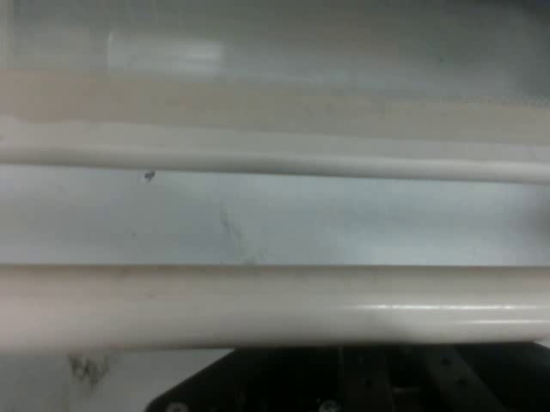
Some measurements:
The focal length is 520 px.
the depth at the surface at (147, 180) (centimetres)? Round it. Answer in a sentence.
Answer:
The range from the camera to the surface at (147, 180) is 28 cm.
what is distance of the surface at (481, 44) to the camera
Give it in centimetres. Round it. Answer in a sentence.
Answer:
The distance between the lens and the surface at (481, 44) is 33 cm.
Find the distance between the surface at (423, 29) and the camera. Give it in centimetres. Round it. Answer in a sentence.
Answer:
The distance from the camera to the surface at (423, 29) is 32 cm.
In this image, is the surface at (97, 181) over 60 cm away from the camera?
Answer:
nope
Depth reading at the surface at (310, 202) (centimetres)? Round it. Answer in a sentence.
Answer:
From the lens, the surface at (310, 202) is about 29 cm away.
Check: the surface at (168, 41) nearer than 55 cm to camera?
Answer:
yep
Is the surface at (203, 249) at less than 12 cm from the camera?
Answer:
nope
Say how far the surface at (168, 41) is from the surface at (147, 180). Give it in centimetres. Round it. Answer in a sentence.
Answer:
As the crow flies, the surface at (168, 41) to the surface at (147, 180) is 8 cm.
